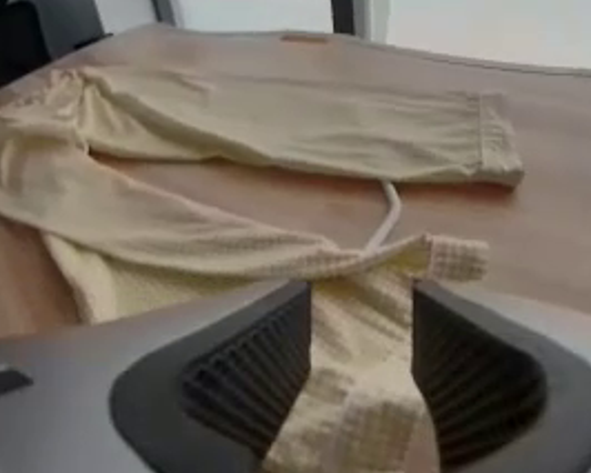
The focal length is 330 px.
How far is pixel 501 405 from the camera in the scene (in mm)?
76

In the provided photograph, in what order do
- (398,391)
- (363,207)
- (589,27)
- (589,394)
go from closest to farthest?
1. (589,394)
2. (398,391)
3. (363,207)
4. (589,27)

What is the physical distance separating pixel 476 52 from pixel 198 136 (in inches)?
31.69

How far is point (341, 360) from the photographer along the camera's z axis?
8.44 inches

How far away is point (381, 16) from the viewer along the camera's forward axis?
31.48 inches

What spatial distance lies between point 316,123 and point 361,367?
277 millimetres

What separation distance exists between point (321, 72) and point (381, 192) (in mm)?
295

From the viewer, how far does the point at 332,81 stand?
456 millimetres

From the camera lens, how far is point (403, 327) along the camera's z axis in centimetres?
21.9

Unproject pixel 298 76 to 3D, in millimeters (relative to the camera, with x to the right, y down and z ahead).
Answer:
(-1, -249, 488)

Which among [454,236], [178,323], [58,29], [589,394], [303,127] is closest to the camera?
[589,394]

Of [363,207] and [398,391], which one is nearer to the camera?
[398,391]

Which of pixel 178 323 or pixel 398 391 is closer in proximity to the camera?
pixel 178 323

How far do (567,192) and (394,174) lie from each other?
0.547 ft

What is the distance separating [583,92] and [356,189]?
1.247 feet

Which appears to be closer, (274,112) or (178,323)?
(178,323)

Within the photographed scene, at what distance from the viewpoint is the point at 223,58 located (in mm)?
592

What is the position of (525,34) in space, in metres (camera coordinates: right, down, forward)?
(0.593, -0.488, 0.614)

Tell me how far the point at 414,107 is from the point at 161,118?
33.6cm

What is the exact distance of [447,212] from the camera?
26.8 centimetres

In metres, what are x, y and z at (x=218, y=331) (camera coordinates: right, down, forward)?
(-0.019, 0.024, 0.087)

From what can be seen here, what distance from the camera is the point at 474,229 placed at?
0.250 meters

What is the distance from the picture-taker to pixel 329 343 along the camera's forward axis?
0.734 feet
